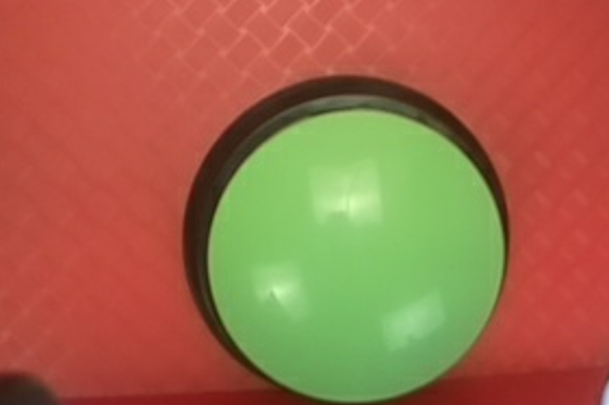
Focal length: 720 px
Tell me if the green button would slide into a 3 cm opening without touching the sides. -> no
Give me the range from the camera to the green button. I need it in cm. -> ~17.1 cm
